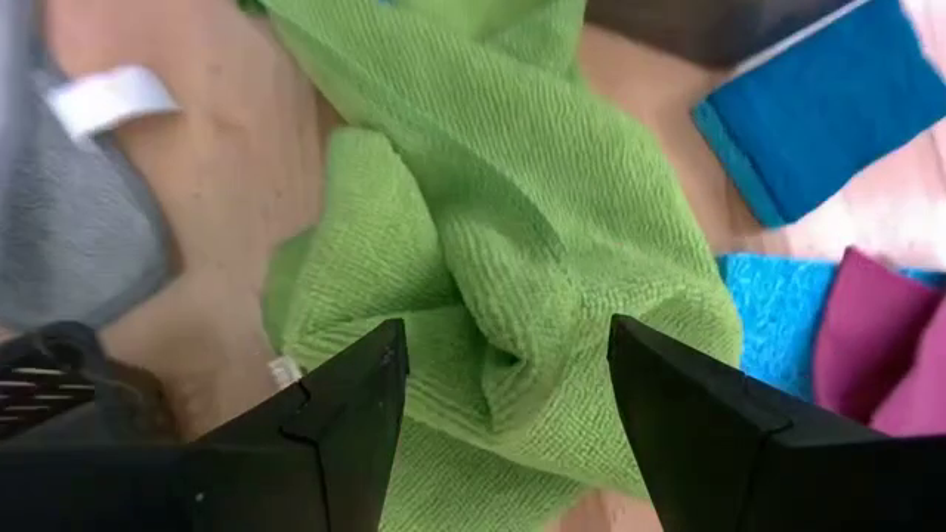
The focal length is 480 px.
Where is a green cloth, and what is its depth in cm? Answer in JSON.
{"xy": [507, 229], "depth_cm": 13.1}
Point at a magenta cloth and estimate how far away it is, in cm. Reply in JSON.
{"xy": [872, 384], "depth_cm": 17.4}
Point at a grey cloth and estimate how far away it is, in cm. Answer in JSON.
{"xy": [83, 235], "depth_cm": 16.5}
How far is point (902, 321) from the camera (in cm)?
18.0
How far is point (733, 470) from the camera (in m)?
0.064
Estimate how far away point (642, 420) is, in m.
0.088
